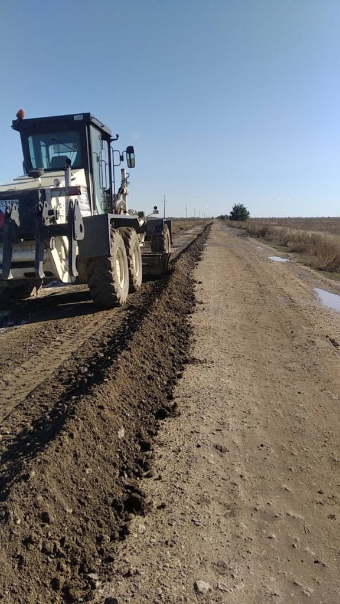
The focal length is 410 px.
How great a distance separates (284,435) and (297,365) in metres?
1.73

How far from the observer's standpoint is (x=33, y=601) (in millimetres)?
1963

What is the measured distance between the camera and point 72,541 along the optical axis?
2.31 metres

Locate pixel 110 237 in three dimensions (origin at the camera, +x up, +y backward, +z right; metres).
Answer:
(1.07, -6.79, -0.99)

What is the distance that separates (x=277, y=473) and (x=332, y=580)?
2.94 feet

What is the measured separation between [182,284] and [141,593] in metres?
8.40

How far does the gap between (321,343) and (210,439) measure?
3235mm

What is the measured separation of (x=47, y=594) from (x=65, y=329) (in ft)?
15.0

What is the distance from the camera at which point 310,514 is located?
2.68m

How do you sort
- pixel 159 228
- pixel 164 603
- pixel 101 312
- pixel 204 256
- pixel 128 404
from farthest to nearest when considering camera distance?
pixel 204 256, pixel 159 228, pixel 101 312, pixel 128 404, pixel 164 603

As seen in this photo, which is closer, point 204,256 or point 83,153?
point 83,153

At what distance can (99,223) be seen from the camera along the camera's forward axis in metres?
6.75

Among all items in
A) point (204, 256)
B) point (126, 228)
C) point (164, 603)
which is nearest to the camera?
point (164, 603)

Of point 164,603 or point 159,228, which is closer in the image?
point 164,603

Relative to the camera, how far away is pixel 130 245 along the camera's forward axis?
345 inches

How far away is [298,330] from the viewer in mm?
6699

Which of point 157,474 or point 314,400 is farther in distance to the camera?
point 314,400

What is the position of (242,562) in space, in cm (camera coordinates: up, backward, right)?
(-144, -228, 40)

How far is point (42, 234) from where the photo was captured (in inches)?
238

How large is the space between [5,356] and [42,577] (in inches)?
139

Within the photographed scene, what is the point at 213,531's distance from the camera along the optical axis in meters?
2.49

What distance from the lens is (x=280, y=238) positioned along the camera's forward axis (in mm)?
30734

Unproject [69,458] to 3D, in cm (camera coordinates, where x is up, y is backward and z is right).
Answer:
(-109, -287, -70)
